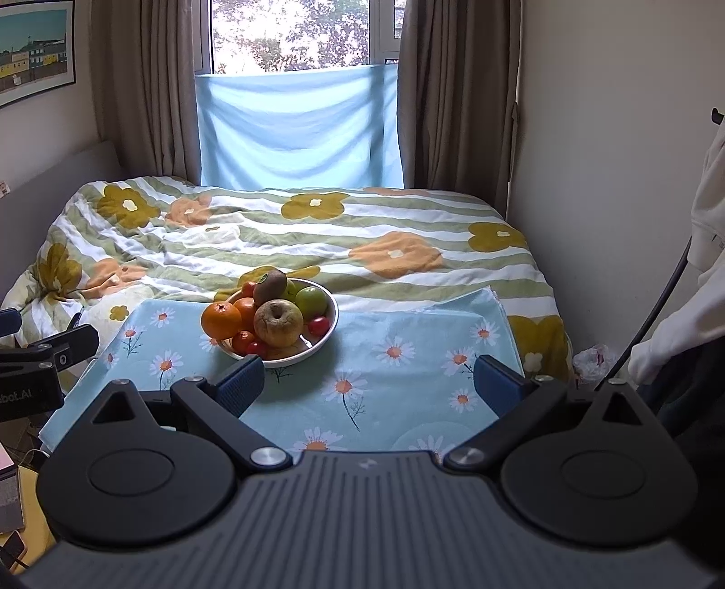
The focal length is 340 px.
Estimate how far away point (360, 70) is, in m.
1.433
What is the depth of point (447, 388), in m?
0.433
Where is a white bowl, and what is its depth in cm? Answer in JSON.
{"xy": [295, 356], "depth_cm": 43.7}
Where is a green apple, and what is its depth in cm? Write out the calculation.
Location: (311, 299)
Edges: (305, 287), (317, 316)
Span in pixels = √((317 − 305)² + (316 − 287)²) = 31 px
Physical span ≈ 4.8 cm
Depth = focal length × physical span / span in pixels = 340 × 4.8 / 31 = 52.6 cm
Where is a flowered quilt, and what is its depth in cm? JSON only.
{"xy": [124, 244], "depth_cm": 107.1}
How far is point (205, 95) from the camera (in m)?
1.461
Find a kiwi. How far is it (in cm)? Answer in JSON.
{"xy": [270, 287], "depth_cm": 49.3}
